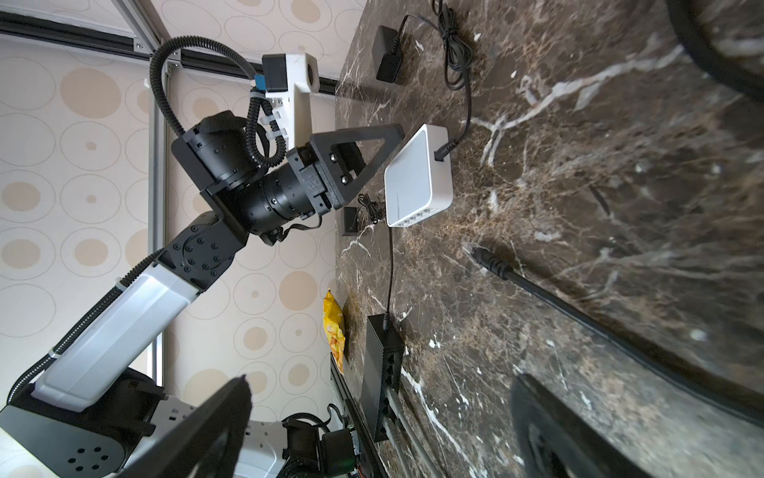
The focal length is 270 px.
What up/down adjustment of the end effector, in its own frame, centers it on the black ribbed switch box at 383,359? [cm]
17.9 cm down.
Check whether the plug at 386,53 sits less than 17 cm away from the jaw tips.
No.
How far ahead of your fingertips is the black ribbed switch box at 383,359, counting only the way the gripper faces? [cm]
16.2 cm.
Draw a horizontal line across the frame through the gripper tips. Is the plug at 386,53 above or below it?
Above.
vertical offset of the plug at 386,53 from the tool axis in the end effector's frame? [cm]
12.6 cm up.
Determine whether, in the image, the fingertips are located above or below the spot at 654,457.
Above.
